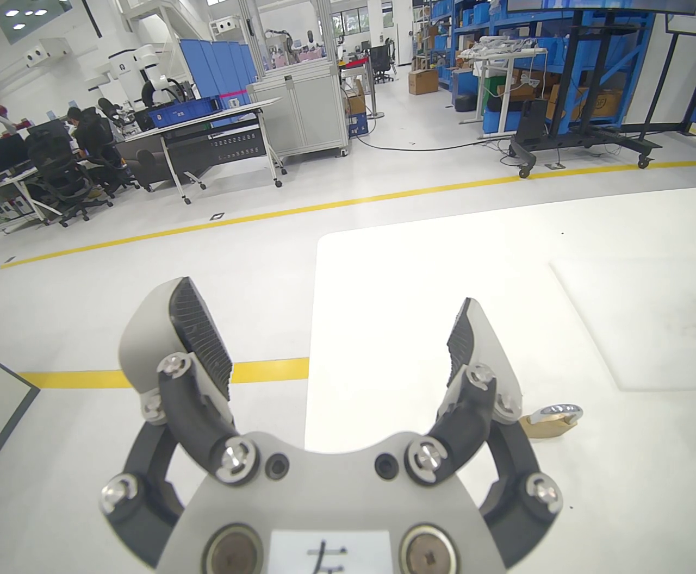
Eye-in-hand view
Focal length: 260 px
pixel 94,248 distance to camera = 2.36 metres
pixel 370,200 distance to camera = 1.98 metres
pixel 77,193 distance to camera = 3.01 metres
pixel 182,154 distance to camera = 2.58 metres
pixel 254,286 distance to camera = 1.53 metres
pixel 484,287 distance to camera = 0.36 metres
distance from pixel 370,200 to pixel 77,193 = 3.68 metres
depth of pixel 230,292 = 1.53 metres
